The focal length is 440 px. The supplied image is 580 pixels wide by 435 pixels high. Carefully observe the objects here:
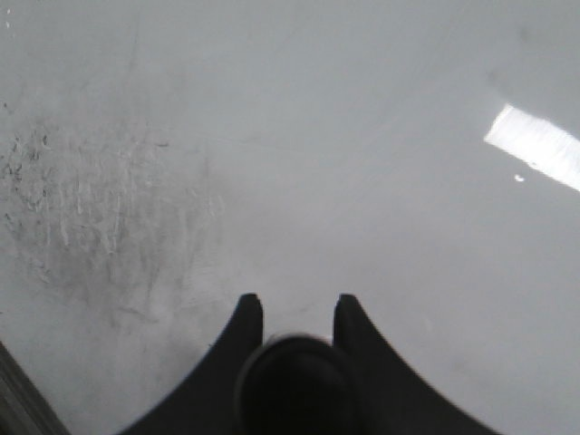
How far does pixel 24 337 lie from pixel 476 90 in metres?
0.23

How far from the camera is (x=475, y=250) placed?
0.18 meters

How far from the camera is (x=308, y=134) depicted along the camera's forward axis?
8.15 inches

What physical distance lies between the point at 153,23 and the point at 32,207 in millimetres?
117

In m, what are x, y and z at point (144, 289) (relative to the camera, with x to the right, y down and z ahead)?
(-0.068, 0.037, 0.204)

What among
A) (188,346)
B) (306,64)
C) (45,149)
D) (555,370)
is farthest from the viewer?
(45,149)

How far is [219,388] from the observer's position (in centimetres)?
7.6

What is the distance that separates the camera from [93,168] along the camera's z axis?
0.747 feet

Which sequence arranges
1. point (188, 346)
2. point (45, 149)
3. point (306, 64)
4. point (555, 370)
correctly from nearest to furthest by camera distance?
point (555, 370) → point (188, 346) → point (306, 64) → point (45, 149)

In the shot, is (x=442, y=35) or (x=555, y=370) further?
(x=442, y=35)

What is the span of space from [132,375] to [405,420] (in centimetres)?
15.8

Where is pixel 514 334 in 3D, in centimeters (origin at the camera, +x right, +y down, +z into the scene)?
(8.3, 4.8, 16.8)

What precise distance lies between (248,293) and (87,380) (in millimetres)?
82

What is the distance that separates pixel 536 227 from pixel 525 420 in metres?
0.07

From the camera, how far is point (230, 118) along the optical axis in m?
0.22

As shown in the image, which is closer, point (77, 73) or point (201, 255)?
point (201, 255)

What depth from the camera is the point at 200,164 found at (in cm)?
21.5

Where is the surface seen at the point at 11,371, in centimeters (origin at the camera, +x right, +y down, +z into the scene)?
(-13.0, 7.5, 20.5)

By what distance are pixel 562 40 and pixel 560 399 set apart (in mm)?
145

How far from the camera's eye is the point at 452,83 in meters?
0.20

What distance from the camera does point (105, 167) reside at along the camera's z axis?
0.743 ft

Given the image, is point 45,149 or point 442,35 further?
point 45,149

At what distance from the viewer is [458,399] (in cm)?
16.6
